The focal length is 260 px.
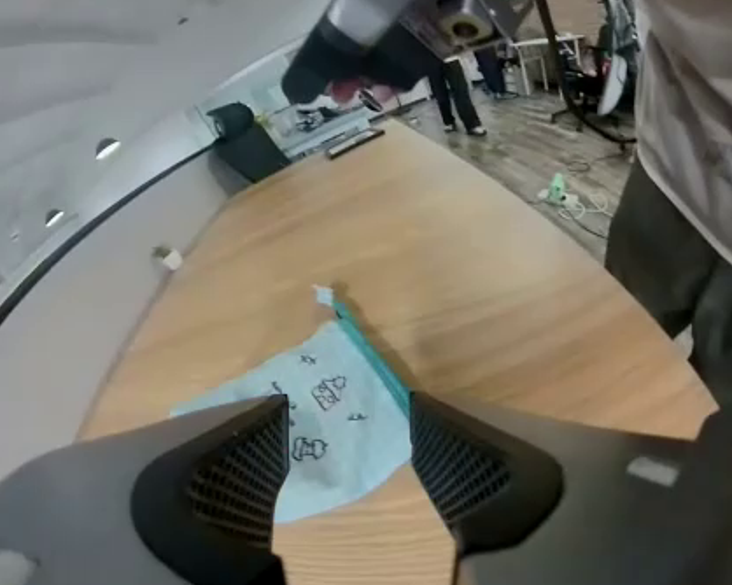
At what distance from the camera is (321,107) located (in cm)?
172.1

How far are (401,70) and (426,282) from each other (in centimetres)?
19.2

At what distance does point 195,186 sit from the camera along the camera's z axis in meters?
0.894

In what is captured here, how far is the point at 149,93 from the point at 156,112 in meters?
0.465

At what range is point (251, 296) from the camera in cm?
39.1

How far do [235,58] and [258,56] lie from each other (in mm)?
497

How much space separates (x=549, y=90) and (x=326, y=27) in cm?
455.3

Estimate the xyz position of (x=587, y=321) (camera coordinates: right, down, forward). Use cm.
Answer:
(17.1, 2.5, 17.3)

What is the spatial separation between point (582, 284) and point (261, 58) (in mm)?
6776

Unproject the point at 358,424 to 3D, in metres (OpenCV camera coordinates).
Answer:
(-0.005, 0.099, 0.188)

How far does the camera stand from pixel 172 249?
0.658 meters

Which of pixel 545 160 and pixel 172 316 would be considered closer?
pixel 172 316

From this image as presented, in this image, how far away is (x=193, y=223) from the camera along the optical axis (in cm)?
83.7

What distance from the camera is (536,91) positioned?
2.791 metres

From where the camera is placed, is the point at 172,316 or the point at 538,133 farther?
the point at 538,133

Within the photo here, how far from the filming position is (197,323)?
406 millimetres

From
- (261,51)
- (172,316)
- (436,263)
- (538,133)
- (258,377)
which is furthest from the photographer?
(261,51)

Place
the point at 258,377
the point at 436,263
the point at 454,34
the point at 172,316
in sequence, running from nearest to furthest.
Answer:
the point at 454,34, the point at 258,377, the point at 436,263, the point at 172,316

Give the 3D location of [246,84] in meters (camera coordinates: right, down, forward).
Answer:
(-2.757, -4.803, 4.709)

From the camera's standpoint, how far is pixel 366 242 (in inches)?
14.40

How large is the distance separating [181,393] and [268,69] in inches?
270.43

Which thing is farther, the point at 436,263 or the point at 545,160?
the point at 545,160

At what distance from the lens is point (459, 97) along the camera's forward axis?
2.301 meters
